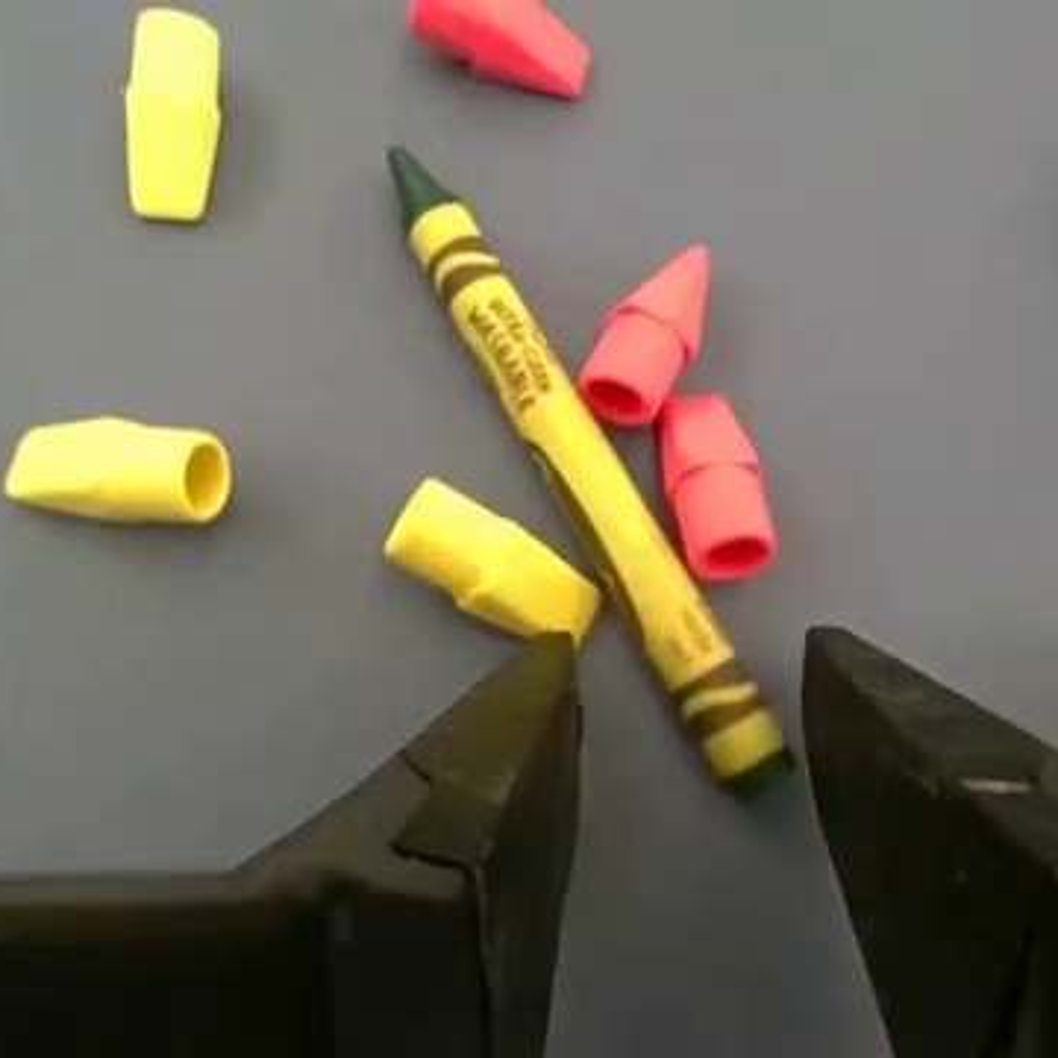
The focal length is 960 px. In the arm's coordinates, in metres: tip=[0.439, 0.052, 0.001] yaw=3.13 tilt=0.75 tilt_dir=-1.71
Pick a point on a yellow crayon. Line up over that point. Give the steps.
Yellow crayon: pixel (580, 489)
Going straight down, the gripper lands at: (688, 693)
Offset right in the image ≈ -0.013 m
Offset up in the image ≈ 0.023 m
Image right, in the arm's axes = (cos(yaw), sin(yaw)) = (cos(3.13), sin(3.13)) = (-1.000, 0.012)
Image up, in the arm's axes = (-sin(yaw), cos(yaw)) = (-0.012, -1.000)
Move = offset right * image right + offset up * image up = -0.013 * (-1.000, 0.012) + 0.023 * (-0.012, -1.000) = (0.013, -0.023) m
New position = tip + move = (0.439, 0.052) + (0.013, -0.023) = (0.452, 0.029) m
Distance to move = sqrt(0.013^2 + (-0.023)^2) = 0.026 m
Lined up to begin with (within 0.02 m)? 0.026 >= 0.02, so no
